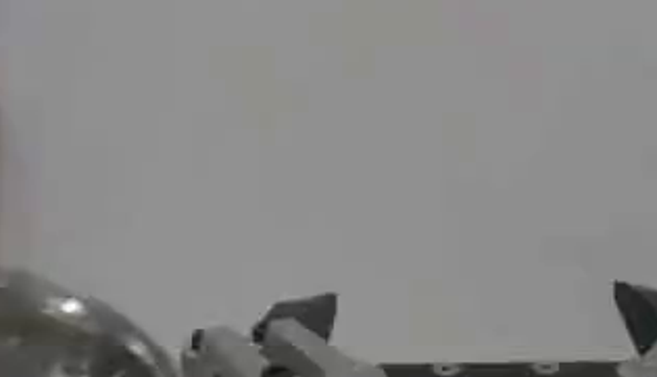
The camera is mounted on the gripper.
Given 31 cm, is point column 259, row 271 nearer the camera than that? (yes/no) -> no
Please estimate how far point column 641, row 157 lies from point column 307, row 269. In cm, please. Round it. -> 30 cm
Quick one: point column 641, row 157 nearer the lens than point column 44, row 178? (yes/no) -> yes
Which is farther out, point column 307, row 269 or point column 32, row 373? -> point column 307, row 269
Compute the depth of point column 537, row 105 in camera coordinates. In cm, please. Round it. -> 46 cm
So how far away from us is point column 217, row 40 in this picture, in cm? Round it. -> 67 cm
